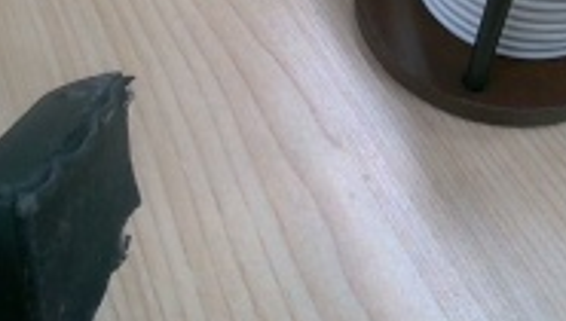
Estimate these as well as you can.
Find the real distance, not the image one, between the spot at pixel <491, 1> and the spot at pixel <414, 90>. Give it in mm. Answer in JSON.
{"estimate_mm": 55}

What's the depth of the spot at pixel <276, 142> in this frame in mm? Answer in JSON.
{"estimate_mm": 222}

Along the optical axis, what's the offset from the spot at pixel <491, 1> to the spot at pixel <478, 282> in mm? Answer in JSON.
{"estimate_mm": 27}

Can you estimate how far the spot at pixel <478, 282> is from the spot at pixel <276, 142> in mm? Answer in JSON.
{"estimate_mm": 76}

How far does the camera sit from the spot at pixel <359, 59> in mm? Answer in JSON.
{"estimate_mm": 233}

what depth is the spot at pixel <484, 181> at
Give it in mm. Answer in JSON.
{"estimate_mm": 209}

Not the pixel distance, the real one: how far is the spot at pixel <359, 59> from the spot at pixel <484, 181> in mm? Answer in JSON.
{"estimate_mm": 61}

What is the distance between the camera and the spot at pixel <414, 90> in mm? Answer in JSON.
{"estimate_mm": 220}

